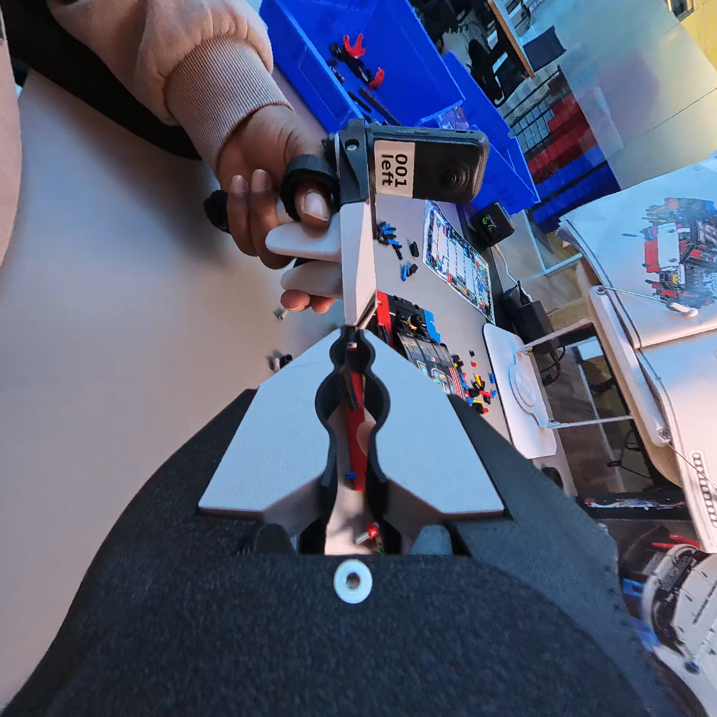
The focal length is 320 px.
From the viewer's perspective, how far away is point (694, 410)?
36.1 centimetres

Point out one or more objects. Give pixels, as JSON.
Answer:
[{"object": "tiny grey pin", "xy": [351, 344]}]

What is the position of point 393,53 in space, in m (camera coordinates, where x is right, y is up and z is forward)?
(0.059, 0.521, 0.546)

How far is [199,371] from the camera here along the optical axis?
21.5 cm

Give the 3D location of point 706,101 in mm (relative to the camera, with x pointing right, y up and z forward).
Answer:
(3299, 2439, 3066)

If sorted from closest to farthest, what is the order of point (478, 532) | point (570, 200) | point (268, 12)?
point (478, 532) → point (268, 12) → point (570, 200)

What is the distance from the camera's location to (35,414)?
156mm

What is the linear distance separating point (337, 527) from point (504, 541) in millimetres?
212

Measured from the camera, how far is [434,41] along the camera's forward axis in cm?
301.9

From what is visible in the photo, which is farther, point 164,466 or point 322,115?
point 322,115

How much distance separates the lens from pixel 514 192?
2.232ft

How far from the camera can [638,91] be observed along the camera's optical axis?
3446 millimetres

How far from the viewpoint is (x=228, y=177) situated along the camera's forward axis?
0.227 meters

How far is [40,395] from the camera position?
0.160 m

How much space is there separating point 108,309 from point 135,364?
38mm

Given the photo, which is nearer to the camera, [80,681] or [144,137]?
[80,681]

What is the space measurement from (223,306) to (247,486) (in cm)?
20.4

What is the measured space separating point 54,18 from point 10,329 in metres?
0.218
